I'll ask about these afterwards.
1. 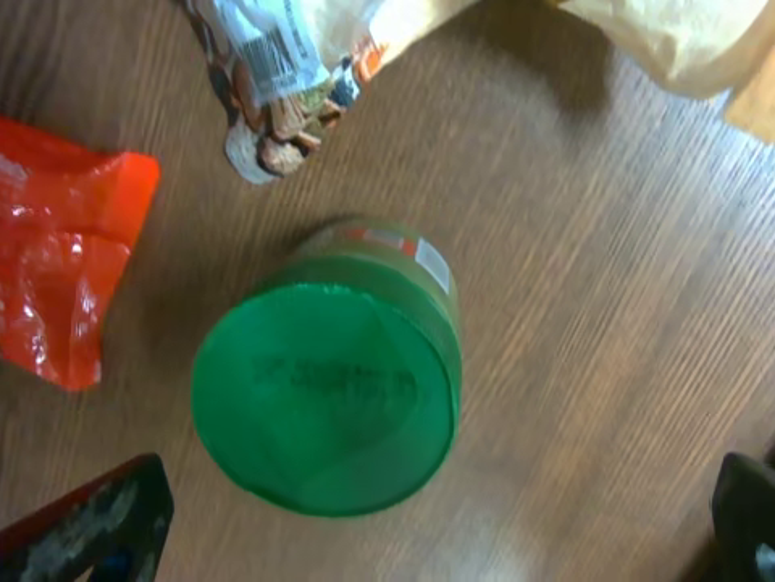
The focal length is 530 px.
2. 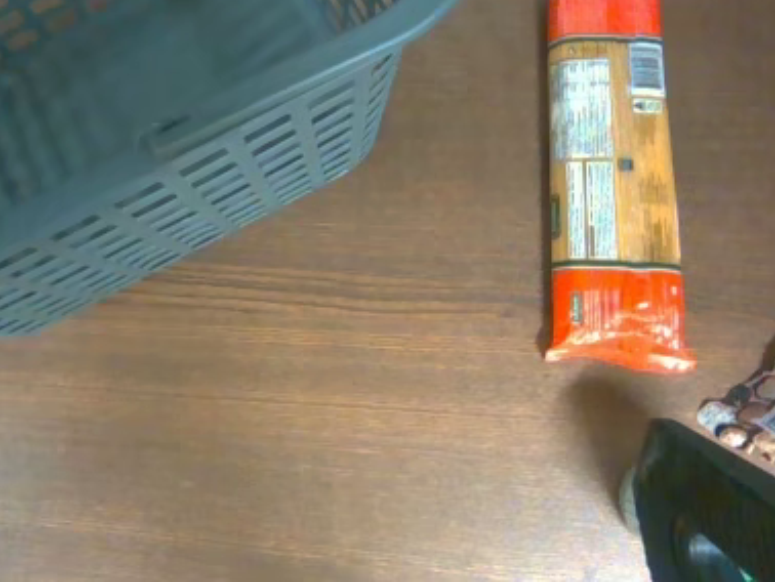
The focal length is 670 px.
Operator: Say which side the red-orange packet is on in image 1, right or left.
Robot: left
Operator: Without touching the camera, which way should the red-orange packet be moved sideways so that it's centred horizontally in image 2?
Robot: left
